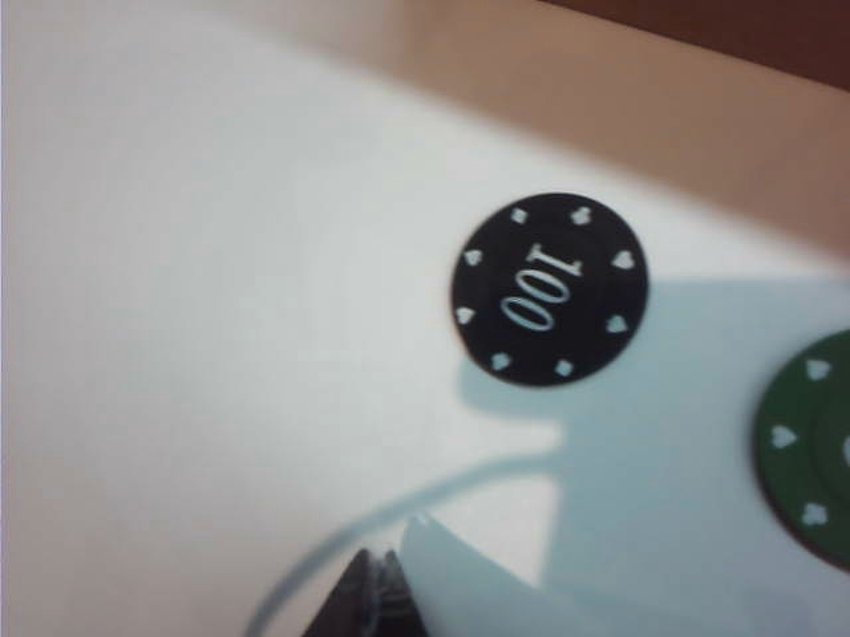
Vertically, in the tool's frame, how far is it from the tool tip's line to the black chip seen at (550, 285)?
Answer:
up by 0.025m
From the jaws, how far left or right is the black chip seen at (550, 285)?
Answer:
right by 0.031m
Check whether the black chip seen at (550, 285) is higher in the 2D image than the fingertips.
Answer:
yes
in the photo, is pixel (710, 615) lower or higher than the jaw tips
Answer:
lower
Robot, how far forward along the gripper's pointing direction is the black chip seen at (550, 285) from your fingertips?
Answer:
0.042m
